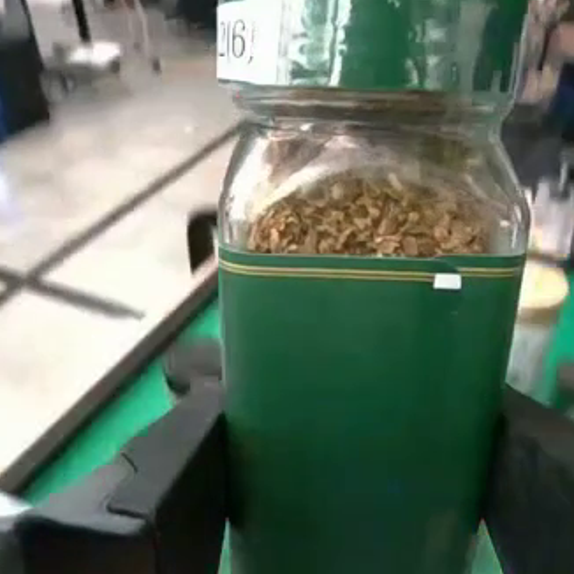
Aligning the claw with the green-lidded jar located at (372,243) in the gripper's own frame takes 0.000 meters right and 0.038 meters up.
